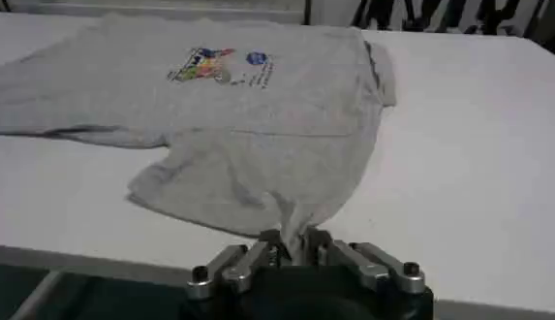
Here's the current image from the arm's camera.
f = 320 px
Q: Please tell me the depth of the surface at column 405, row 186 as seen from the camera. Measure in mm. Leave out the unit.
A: 292
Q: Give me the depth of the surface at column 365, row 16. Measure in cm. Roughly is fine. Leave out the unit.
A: 108
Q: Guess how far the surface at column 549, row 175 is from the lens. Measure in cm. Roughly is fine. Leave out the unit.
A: 30
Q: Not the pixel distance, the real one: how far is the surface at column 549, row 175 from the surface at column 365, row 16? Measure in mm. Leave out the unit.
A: 927
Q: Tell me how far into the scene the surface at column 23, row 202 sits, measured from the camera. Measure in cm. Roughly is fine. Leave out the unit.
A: 28
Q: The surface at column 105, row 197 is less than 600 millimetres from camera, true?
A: yep
